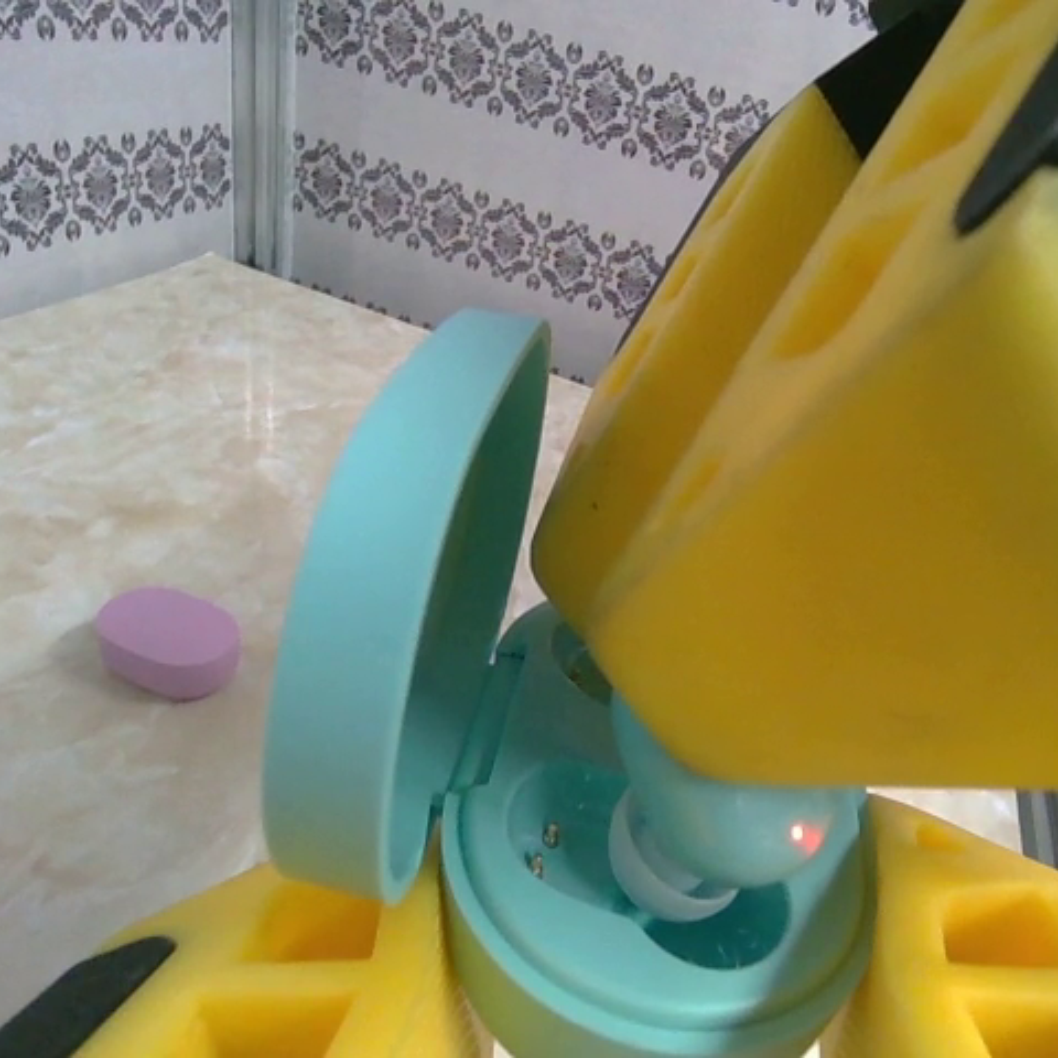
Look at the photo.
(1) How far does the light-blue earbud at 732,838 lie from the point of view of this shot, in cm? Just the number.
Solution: 6.9
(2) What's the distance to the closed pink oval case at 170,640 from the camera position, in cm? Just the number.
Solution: 36.2
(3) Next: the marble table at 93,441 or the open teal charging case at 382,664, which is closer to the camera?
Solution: open teal charging case
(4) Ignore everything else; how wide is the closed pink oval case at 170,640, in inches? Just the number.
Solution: 2.4
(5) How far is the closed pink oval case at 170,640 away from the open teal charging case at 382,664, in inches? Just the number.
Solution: 14.0
